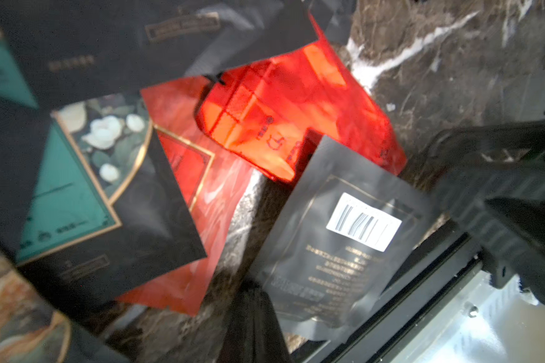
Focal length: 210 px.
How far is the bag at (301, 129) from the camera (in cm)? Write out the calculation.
Physical size ≈ 5.1 cm
Endpoints: (255, 165), (360, 86)
Size in pixels = √((360 − 255)² + (165 − 86)²) = 131 px
Depth = focal length × physical size / size in pixels = 210 × 5.1 / 131 = 8.2 cm
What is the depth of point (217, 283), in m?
0.089
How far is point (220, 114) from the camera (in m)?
0.071
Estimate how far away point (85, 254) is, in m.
0.064
